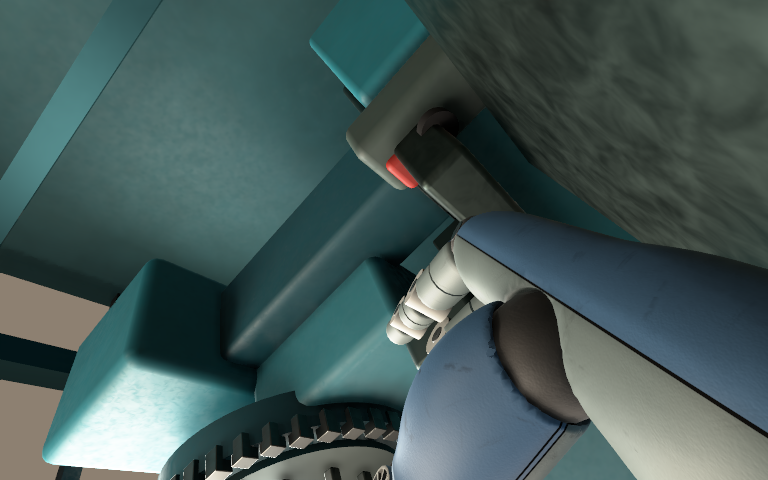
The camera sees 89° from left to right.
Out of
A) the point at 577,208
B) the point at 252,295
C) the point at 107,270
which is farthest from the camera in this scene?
the point at 107,270

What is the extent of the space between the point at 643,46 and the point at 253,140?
3.384 m

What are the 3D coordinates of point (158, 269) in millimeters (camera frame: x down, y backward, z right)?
(134, -1773, -1025)

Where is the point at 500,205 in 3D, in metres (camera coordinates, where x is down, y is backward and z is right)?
(-0.084, -0.950, 0.284)

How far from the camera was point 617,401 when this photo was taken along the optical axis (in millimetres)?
80

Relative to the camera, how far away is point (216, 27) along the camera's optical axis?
279.0cm

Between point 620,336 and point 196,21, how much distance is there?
11.026 feet

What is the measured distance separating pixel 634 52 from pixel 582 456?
13.071 feet

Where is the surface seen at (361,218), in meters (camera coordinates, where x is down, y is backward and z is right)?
(-0.080, -1.460, -0.084)

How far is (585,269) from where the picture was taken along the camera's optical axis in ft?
0.337

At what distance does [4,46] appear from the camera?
2.495 metres

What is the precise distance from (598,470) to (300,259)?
3287 mm

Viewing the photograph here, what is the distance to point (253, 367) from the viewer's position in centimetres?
174.2

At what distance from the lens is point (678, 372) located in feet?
0.230

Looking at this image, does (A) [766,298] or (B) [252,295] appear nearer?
(A) [766,298]

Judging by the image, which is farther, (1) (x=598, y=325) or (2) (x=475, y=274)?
(2) (x=475, y=274)

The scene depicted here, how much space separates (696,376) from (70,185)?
12.998ft

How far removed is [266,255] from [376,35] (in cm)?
107.0

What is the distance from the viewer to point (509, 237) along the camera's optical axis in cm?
14.5

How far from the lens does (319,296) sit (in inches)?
63.80

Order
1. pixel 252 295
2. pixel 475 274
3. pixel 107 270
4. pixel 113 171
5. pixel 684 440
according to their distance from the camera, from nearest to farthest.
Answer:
pixel 684 440 < pixel 475 274 < pixel 252 295 < pixel 113 171 < pixel 107 270

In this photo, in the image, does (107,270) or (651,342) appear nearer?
(651,342)

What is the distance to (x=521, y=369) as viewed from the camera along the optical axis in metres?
0.105
